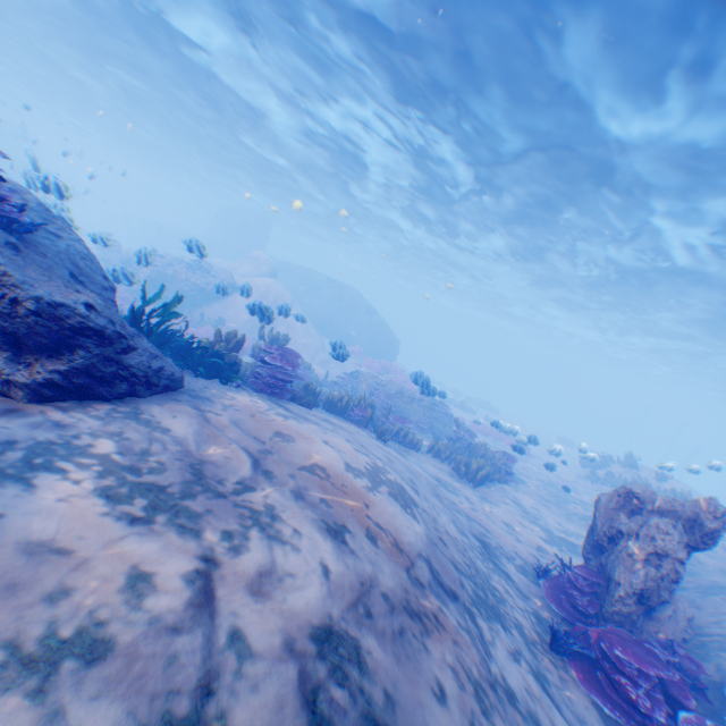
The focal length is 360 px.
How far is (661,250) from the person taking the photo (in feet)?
60.3

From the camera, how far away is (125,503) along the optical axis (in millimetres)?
2730

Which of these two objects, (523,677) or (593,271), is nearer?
(523,677)

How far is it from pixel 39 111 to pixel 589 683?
68291 millimetres

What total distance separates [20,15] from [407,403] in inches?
1252

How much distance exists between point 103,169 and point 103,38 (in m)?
68.2

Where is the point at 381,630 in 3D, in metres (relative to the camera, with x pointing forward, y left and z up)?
(2.86, -0.15, -2.11)

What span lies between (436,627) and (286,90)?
71.8 feet

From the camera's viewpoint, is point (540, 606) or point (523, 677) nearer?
point (523, 677)

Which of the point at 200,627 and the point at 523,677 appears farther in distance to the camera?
the point at 523,677

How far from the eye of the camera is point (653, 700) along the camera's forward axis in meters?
4.69

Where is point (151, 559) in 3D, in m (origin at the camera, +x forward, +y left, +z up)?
(2.34, 1.37, -1.27)

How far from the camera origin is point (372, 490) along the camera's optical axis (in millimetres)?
4902

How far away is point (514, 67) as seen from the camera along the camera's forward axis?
11.4 metres

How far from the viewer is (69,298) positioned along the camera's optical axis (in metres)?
3.92

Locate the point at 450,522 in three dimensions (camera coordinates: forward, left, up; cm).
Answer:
(693, -168, -304)

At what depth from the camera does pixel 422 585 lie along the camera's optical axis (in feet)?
12.5

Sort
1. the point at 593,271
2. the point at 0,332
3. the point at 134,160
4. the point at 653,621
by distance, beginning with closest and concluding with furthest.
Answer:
the point at 0,332, the point at 653,621, the point at 593,271, the point at 134,160

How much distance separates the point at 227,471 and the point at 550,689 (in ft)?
15.5

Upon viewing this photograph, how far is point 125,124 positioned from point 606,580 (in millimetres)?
47559

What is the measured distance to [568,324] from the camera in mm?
42875

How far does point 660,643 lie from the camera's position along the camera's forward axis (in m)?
5.71

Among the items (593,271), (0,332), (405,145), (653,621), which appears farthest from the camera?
(593,271)
